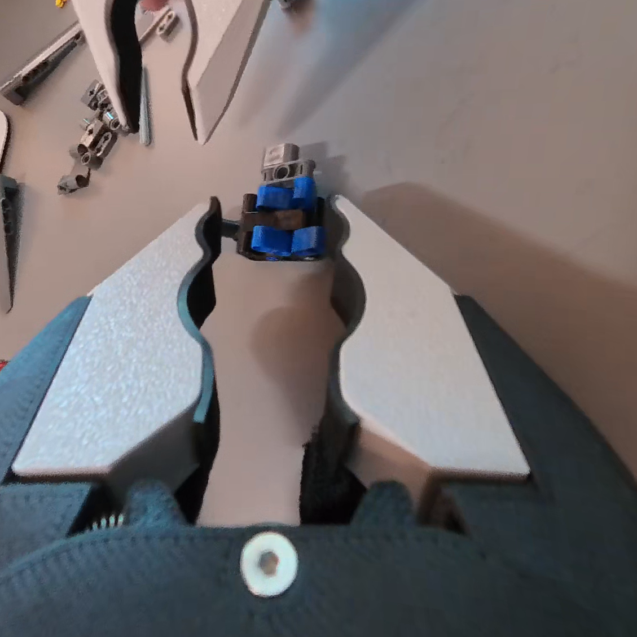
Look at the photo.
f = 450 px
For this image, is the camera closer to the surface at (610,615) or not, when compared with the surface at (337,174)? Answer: yes
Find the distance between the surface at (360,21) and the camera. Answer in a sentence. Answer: The distance between the camera and the surface at (360,21) comes out to 18.0 cm.
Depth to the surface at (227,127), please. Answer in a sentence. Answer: From where the picture was taken, the surface at (227,127) is about 20.0 cm away.
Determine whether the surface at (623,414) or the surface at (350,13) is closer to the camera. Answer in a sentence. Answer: Of the surface at (623,414) and the surface at (350,13), nearest the camera position is the surface at (623,414).
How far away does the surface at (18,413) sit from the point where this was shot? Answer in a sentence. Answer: From the viewpoint of this photo, the surface at (18,413) is 6.8 cm away.
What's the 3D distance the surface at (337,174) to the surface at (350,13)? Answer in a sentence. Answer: The distance of the surface at (337,174) from the surface at (350,13) is about 7.7 cm.
